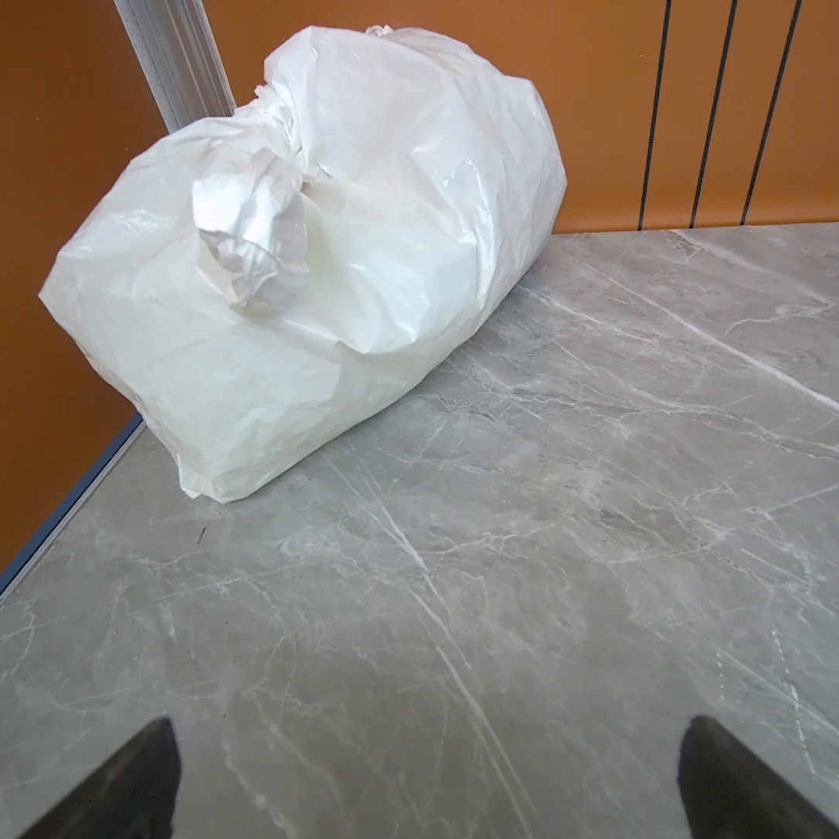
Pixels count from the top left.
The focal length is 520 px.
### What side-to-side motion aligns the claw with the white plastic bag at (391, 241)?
0.7 in left.

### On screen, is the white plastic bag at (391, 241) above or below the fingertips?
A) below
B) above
B) above

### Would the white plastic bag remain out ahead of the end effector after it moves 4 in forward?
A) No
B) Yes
B) Yes

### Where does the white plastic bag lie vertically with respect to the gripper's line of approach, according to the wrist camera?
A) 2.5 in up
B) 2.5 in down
A) 2.5 in up

